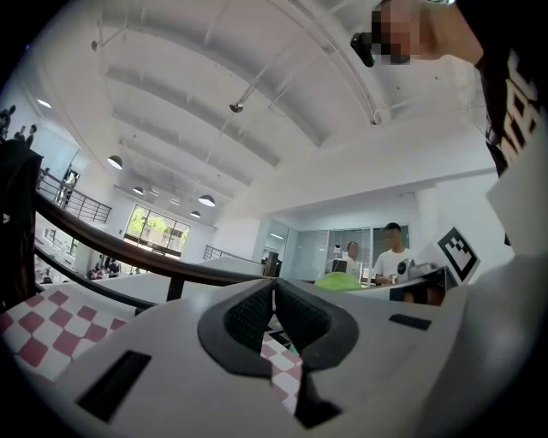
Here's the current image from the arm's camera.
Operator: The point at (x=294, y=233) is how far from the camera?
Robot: 479.6 cm.
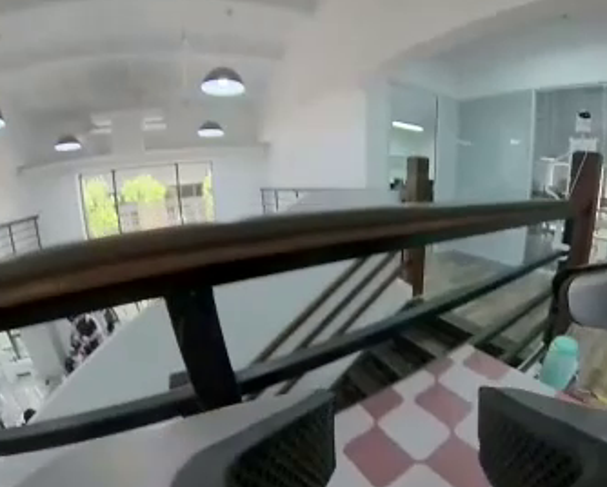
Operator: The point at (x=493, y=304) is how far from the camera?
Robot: 221.6 cm.
